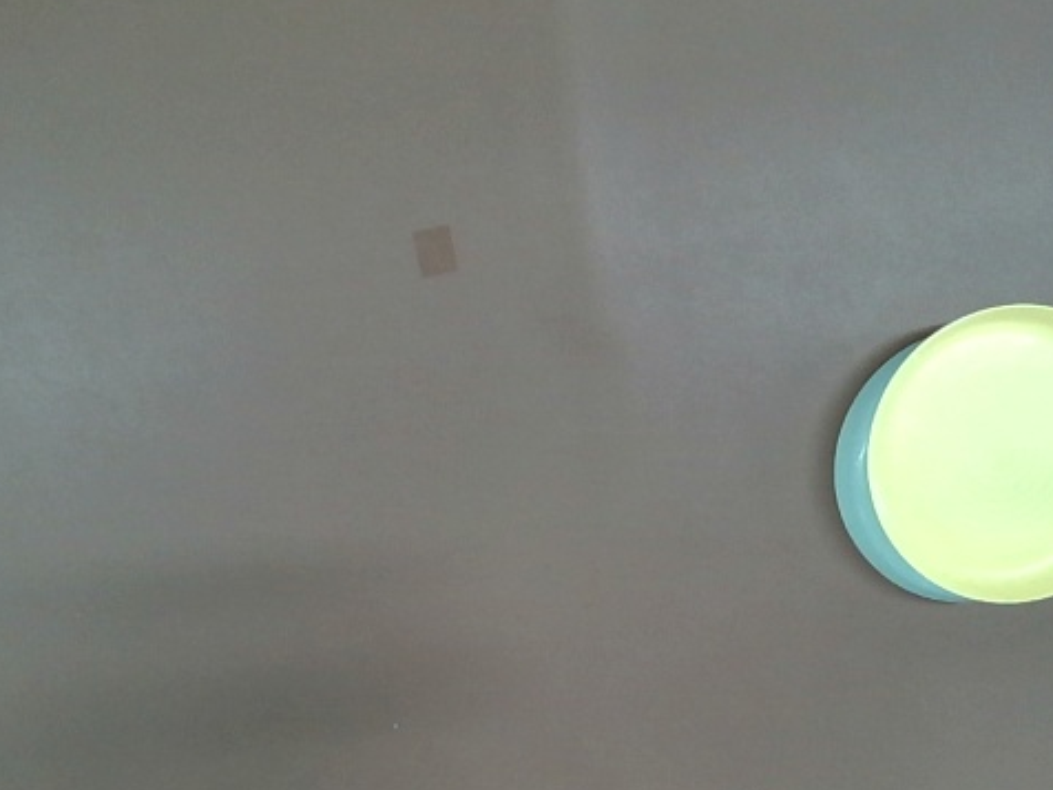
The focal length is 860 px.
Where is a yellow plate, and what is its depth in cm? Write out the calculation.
Pixel: (1016, 445)
Edge pixels: (1015, 306), (1015, 600)
Span in pixels = 600 - 306 = 294 px
True span: about 18.2 cm
Distance from the camera = focal length * true span / span in pixels = 860 * 18.2 / 294 = 53.2 cm
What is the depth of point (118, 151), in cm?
54.4
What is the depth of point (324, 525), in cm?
57.0
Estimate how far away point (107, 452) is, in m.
0.57
